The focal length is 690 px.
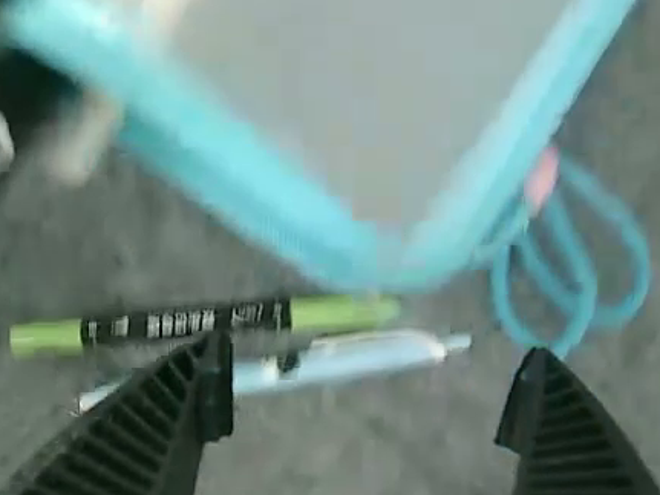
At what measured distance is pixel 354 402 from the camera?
0.272 metres

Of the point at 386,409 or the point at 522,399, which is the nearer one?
the point at 522,399

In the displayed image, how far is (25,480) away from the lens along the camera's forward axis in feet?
0.289

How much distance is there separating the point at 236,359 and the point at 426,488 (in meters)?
0.093

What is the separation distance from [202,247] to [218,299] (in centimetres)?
2.1

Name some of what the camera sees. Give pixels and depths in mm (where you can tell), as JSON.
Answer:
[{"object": "light blue pen", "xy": [311, 357], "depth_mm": 266}, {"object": "pouch", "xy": [401, 46]}, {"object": "green pen", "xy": [202, 322]}]

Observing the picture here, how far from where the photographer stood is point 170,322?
0.256 meters

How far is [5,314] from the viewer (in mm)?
248

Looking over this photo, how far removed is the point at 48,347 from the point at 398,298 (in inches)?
5.17

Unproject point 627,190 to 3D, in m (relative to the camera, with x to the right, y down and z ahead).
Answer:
(0.109, -0.021, 0.267)

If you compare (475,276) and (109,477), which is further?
(475,276)

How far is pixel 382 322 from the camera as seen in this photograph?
26.6cm

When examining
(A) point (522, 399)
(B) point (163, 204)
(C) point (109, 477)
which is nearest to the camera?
(C) point (109, 477)

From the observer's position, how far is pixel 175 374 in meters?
0.117

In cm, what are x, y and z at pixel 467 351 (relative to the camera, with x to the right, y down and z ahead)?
(5.2, 4.0, 27.3)

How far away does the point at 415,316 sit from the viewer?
10.52 inches

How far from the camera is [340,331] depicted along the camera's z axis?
265 millimetres

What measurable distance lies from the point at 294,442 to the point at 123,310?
8.4 centimetres
